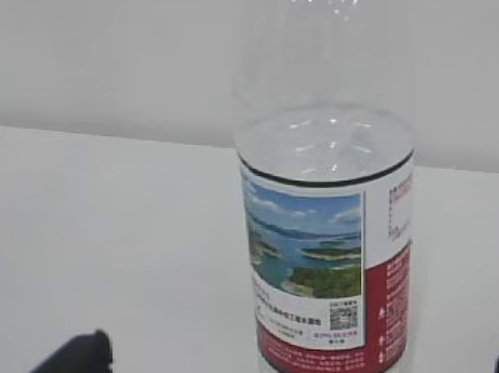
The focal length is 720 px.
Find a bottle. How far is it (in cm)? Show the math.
Location: (323, 176)
Edge pixels: (240, 162), (413, 162)
Size in the image = 413 - 240 = 173 px
Real size ≈ 5.9 cm
Distance from the camera = focal length * real size / size in the image = 720 * 5.9 / 173 = 24.6 cm
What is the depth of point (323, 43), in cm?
22.5
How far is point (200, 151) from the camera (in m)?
0.54
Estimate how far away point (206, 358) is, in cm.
35.0
